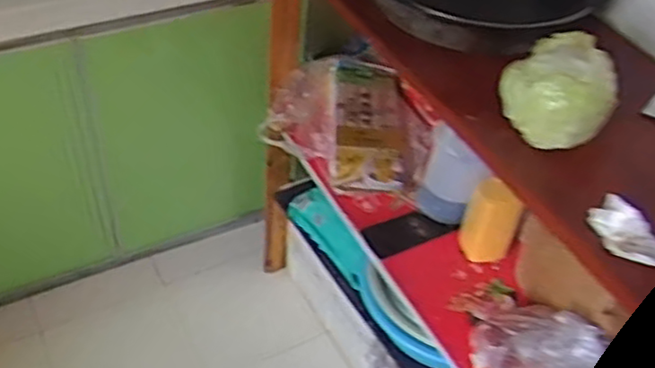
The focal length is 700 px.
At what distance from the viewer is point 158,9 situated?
1210 millimetres

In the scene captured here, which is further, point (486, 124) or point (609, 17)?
point (609, 17)

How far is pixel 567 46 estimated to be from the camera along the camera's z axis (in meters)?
0.764

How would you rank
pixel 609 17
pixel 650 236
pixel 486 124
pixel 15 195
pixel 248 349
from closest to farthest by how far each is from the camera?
1. pixel 650 236
2. pixel 486 124
3. pixel 609 17
4. pixel 15 195
5. pixel 248 349

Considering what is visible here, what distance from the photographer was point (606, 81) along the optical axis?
0.728 m

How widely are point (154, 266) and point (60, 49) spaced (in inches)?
26.46

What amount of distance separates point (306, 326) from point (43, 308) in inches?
24.04

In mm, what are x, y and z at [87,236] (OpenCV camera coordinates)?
(-505, 110, 1470)

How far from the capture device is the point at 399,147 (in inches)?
47.91

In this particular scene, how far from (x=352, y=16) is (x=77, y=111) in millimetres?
575

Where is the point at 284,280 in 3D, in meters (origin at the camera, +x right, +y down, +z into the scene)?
(-0.104, 0.236, 1.715)

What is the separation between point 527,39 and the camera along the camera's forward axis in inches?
32.98

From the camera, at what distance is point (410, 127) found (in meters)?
1.224

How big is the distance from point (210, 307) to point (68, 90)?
0.683m

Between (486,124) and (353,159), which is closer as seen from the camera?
(486,124)

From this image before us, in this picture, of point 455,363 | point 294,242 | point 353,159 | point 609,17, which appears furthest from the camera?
point 294,242

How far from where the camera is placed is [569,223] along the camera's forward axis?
2.303 feet

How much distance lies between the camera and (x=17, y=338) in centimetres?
154.6

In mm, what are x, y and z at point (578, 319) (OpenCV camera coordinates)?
(311, 168, 868)

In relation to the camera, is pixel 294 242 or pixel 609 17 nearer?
pixel 609 17

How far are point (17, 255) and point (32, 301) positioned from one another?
0.190 metres

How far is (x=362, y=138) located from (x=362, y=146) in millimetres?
16

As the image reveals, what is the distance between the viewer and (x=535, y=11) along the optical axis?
95.0 cm
